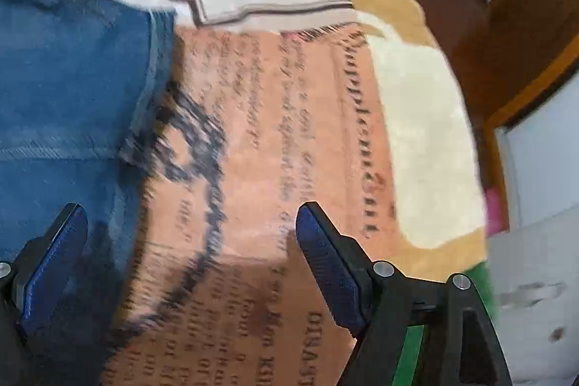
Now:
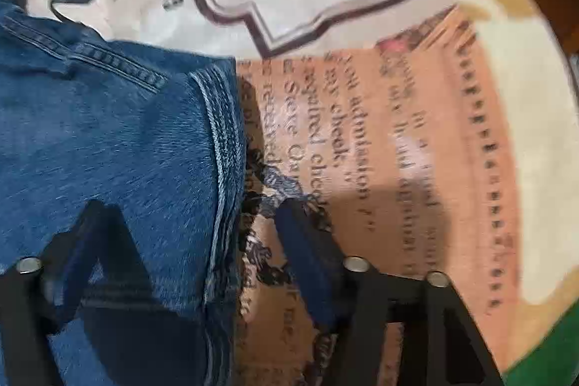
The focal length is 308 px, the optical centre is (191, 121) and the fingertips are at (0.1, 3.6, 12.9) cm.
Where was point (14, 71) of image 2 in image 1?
out of view
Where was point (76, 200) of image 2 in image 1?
[32, 95]
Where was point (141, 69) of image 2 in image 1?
[106, 13]
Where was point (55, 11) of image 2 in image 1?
out of view
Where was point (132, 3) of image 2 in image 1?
out of view
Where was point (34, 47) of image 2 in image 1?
out of view
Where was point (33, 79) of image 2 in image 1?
[19, 6]
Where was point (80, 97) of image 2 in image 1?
[53, 25]
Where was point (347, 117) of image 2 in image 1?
[248, 71]
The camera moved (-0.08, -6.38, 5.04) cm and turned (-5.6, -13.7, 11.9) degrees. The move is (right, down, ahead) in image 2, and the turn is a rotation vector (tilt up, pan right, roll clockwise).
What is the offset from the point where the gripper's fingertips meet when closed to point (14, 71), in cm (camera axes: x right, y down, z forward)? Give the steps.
In image 1: out of view, so can't triangulate
Estimated depth ≈ 18.7 cm
Right of the camera ≈ -12.4 cm
Down from the camera ≈ -3.5 cm
Offset = (right, down, depth) - fingertips = (-12.4, -3.5, 18.7) - (0.1, 3.6, 12.9) = (-12.5, -7.1, 5.8) cm
Would closing now pinch that exact spot? no
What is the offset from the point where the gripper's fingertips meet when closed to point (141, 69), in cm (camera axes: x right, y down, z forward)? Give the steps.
In image 1: (106, 13)
Lens distortion: too large to triangulate
Estimated depth ≈ 16.5 cm
Right of the camera = (x - centre x) * depth / focal length = (141 - 191) * 16.5 / 308 = -2.7 cm
Down from the camera = (y - centre y) * depth / focal length = (69 - 121) * 16.5 / 308 = -2.8 cm
Offset = (right, down, depth) - fingertips = (-2.7, -2.8, 16.5) - (0.1, 3.6, 12.9) = (-2.8, -6.4, 3.6) cm
Would closing now pinch that exact spot? no
